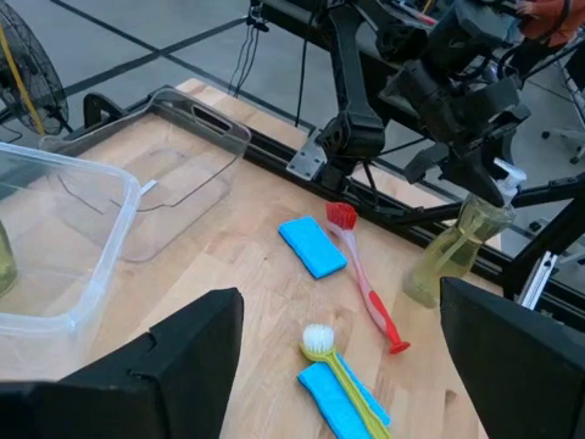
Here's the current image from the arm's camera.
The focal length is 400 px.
Question: If you trim the photo inward from its left edge, which gets cut off first, the blue sponge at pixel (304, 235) or the soap bottle at pixel (447, 260)?
Answer: the blue sponge

Question: To keep the blue sponge from colliding with the soap bottle at pixel (447, 260), which sideways direction in the image should it not be moved, left or right?
Answer: right

